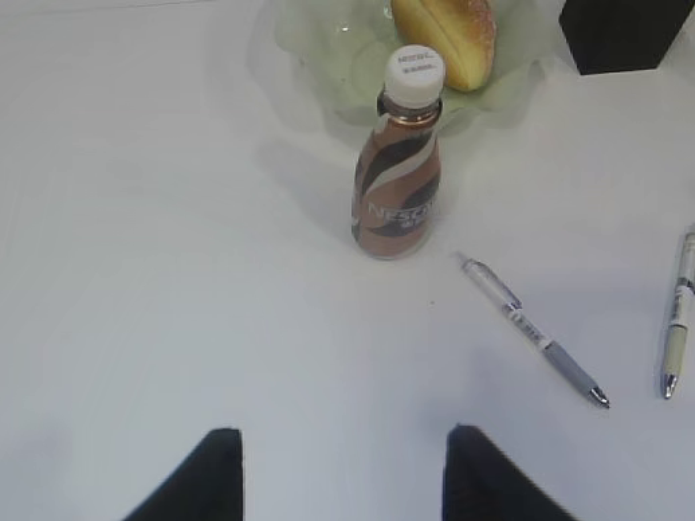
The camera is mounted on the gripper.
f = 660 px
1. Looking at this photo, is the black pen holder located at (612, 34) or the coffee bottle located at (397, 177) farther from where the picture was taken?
black pen holder
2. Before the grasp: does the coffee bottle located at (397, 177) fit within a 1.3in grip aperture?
no
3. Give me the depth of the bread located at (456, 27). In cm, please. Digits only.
52.0
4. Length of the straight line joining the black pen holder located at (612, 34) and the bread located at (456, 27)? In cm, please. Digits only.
12.9
